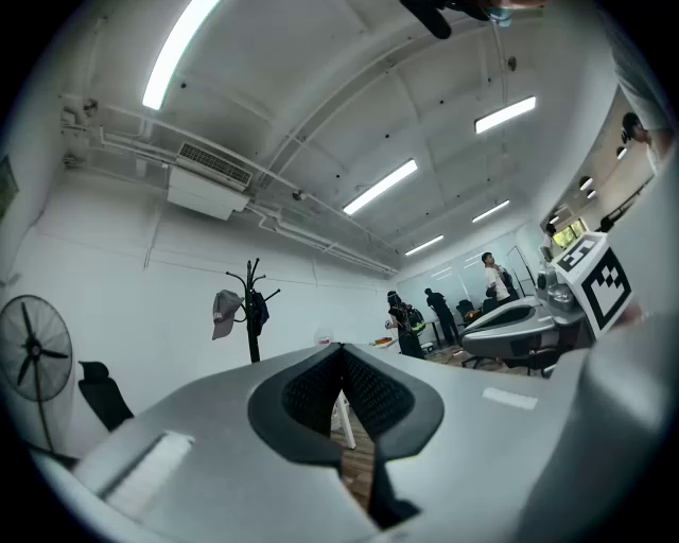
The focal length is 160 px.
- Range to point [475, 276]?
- Roughly 157.4 in
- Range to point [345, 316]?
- Roughly 126.6 in
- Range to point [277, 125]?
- Roughly 55.1 in
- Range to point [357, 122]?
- Roughly 67.4 in
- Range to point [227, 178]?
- Roughly 54.2 in
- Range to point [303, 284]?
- Roughly 107.2 in
